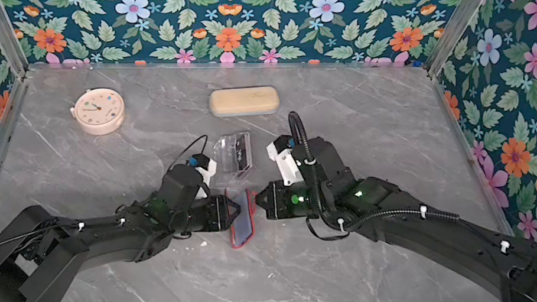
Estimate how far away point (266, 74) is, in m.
1.226
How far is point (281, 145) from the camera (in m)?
0.787
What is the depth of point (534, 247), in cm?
46.5
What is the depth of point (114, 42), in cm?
120.9
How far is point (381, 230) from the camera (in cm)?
58.7
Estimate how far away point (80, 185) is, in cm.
100.1
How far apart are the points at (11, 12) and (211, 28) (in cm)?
52.8
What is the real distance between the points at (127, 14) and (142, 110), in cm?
25.5
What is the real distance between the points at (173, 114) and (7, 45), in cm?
50.5
